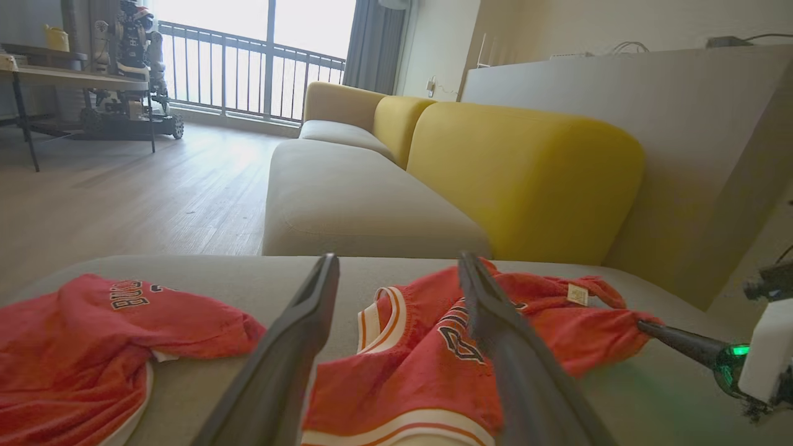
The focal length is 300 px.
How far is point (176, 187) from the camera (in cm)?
146.7
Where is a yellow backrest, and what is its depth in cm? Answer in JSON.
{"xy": [535, 169], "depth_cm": 73.8}
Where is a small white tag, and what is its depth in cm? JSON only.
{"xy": [577, 293], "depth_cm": 40.8}
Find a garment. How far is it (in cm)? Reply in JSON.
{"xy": [83, 333], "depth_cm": 21.3}
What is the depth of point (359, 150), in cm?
147.4
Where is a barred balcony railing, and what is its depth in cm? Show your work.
Position in the image: (232, 73)
Endpoints: (238, 112), (253, 39)
Apparent size = √((253 − 238)² + (112 − 39)²) = 75 px
Actual size ≈ 71.0 cm
Depth = focal length × actual size ÷ apparent size = 300 × 71.0 ÷ 75 = 284.0 cm
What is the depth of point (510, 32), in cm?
170.1
